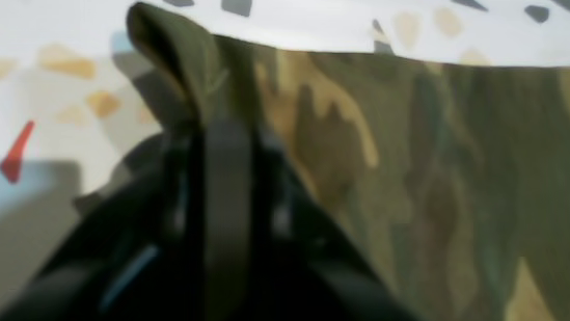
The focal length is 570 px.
farther from viewpoint pixel (x=43, y=308) vs the T-shirt at (x=186, y=59) = The T-shirt at (x=186, y=59)
Distance (the T-shirt at (x=186, y=59), pixel (x=4, y=142)) = 5 cm
depth reading for pixel (x=488, y=282) = 15 cm
depth of pixel (x=59, y=187) = 14 cm
estimated depth of pixel (x=121, y=3) = 17 cm
pixel (x=4, y=142) depth from viewpoint = 14 cm
true distance pixel (x=437, y=182) to pixel (x=121, y=3) = 11 cm
